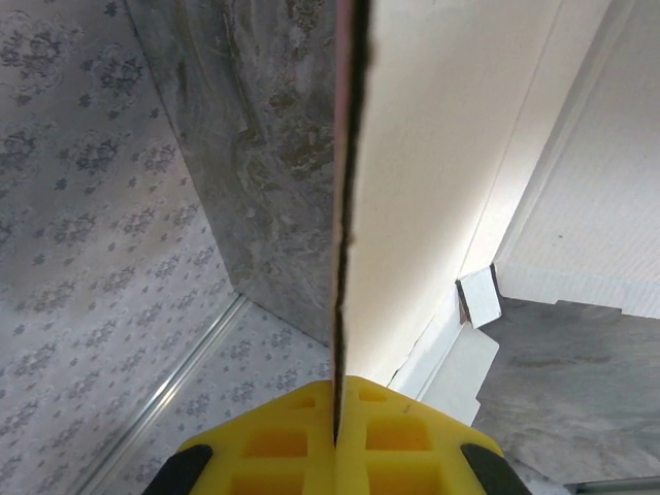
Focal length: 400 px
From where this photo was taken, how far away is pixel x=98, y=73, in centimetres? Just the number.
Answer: 38.4
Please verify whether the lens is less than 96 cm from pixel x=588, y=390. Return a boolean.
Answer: true
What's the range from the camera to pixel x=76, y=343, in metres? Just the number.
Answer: 0.525
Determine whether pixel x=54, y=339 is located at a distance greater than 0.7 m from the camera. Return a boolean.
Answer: false
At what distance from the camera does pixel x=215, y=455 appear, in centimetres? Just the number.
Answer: 6.1
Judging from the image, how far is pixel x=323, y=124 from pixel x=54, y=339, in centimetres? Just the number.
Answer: 42.2
